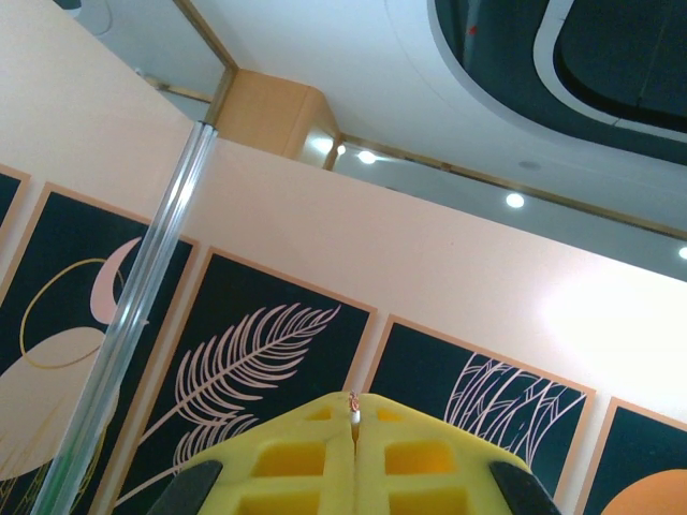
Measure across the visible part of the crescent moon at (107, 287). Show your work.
Actual span ~ 13.7 cm
Opposite edges: (96, 320), (123, 245)
Apparent span = sqrt((123 - 96)**2 + (320 - 245)**2) = 80 px
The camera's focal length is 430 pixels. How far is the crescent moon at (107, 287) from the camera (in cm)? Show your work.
Depth = focal length * actual span / apparent span = 430 * 13.7 / 80 = 73.6 cm
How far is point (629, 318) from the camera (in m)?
0.628
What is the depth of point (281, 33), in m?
2.466
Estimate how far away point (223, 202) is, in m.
0.785
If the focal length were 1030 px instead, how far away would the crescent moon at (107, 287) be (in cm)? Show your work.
Depth = focal length * actual span / apparent span = 1030 * 13.7 / 80 = 176.4 cm
